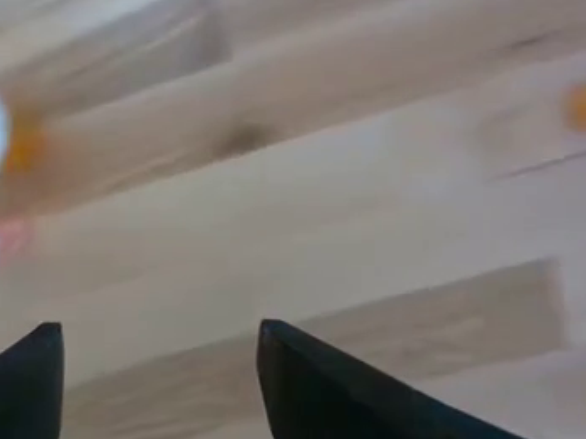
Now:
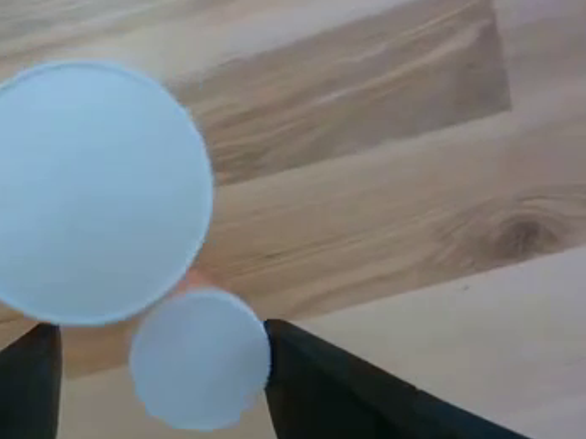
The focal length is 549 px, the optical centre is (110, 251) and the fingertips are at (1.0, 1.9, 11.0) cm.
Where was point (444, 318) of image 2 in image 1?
[201, 190]
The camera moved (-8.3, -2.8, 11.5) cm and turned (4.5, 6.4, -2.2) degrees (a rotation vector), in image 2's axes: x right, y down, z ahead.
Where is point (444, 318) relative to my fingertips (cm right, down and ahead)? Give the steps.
Same point in image 1: (201, 190)
Lens distortion: small
Corrected for the turn = (201, 190) rotated by (-4.5, -6.4, 2.2) degrees = (140, 236)
Parallax in x = 140 − 444 = -304 px
Pixels from centre = 140 − 110 = 30 px
Depth = (focal length × move right − pixels from centre × move ahead) / parallax = (549 × (-8.3) − 30 × 11.5) / (-304) = (-4556.7 − 345) / (-304) = -4901.7 / (-304) = 16.1 cm
Right of the camera = (x − centre x) × depth / focal length = (444 − 110) × 16.1 / 549 = 9.8 cm
Down from the camera = (y − centre y) × depth / focal length = (318 − 251) × 16.1 / 549 = 2.0 cm
Offset = (right, down, depth) − fingertips = (9.8, 2.0, 16.1) − (1.0, 1.9, 11.0) = (8.8, 0.1, 5.1) cm
Between the fingers? no
